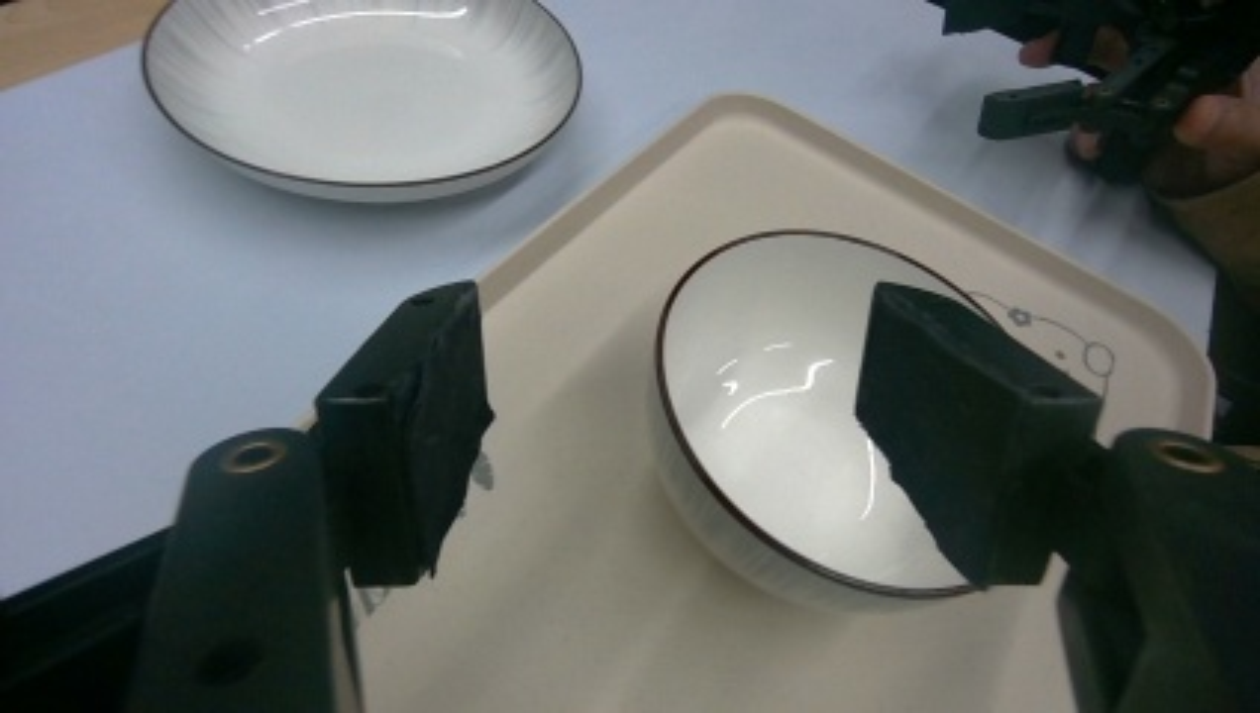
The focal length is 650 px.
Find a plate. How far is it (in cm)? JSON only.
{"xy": [361, 90], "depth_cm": 30.8}
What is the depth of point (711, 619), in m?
0.201
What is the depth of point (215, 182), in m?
0.267
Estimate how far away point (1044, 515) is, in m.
0.076
